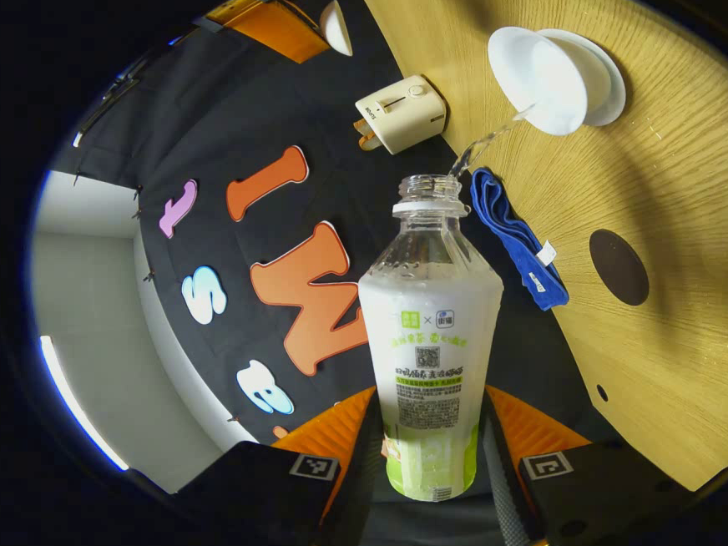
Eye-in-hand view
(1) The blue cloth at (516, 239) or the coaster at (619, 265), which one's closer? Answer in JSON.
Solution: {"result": "coaster"}
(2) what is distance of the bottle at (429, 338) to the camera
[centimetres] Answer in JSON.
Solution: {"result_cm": 8.3}
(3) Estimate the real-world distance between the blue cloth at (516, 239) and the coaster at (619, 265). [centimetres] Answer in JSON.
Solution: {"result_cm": 22.3}
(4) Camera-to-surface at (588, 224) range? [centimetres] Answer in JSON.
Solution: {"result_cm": 19.0}
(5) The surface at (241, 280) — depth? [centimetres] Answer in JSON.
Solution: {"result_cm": 74.5}
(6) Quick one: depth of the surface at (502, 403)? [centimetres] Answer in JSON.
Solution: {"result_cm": 9.7}
